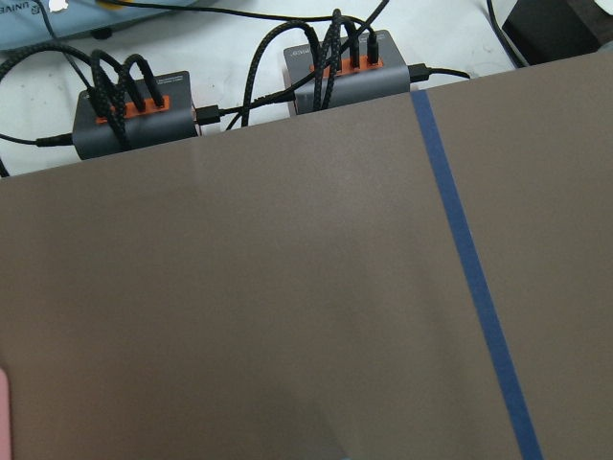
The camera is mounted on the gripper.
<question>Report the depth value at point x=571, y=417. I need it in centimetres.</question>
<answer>22.0 centimetres</answer>
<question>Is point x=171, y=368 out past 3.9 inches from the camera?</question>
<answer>yes</answer>
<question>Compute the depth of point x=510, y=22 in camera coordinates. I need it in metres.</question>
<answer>0.396 metres</answer>
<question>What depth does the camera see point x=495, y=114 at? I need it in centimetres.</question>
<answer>26.5 centimetres</answer>
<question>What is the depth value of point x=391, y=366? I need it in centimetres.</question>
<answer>22.6 centimetres</answer>
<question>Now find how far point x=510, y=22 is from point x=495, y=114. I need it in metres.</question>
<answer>0.188 metres</answer>
